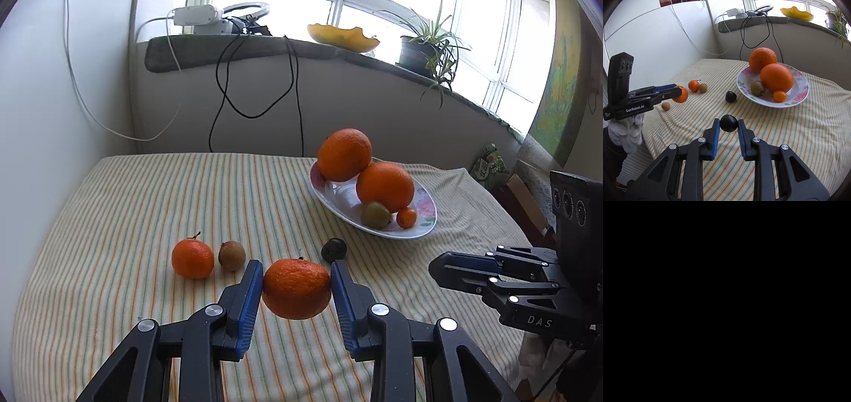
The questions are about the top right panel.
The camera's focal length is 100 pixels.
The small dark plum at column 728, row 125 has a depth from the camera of 0.111 metres.
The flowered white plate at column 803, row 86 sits 0.166 metres from the camera.
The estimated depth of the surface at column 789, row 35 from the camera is 0.304 metres.
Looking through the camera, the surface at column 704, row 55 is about 0.542 metres away.
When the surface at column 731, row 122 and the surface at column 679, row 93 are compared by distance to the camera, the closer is the surface at column 731, row 122.
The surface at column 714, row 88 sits 0.272 metres from the camera.
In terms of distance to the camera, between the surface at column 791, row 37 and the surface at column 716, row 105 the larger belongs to the surface at column 791, row 37.
